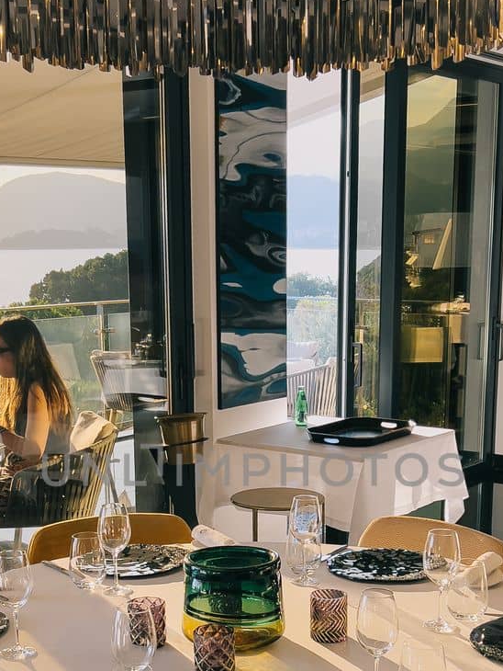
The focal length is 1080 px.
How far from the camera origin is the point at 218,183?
16.7ft

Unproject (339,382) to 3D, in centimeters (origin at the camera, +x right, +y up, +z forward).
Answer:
(53, -29, 660)

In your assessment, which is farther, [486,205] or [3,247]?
[486,205]

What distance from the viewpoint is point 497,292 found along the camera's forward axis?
26.1 feet

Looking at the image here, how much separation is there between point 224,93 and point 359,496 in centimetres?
193

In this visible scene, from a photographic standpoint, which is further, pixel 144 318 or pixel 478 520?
pixel 478 520

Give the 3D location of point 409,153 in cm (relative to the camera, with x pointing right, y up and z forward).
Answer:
(96, 108, 673)

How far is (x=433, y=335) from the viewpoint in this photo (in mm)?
7170

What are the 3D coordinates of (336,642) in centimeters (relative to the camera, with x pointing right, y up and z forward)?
(18, -65, 224)

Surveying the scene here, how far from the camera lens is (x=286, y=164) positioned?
551 cm

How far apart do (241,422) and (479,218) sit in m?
3.17

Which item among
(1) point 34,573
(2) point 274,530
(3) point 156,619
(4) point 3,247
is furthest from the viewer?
(2) point 274,530

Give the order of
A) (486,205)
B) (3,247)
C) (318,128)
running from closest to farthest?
(3,247) → (318,128) → (486,205)

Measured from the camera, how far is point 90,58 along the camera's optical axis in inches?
95.9

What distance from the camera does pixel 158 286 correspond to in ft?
16.2

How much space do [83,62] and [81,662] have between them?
1273 mm

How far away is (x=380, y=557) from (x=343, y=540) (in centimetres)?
216

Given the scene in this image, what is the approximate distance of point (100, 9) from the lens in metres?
2.32

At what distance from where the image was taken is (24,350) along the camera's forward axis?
14.0 ft

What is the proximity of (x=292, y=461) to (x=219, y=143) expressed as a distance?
1493 mm

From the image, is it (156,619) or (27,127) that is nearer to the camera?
(156,619)

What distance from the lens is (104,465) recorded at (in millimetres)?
4703

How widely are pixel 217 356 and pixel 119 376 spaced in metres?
0.59
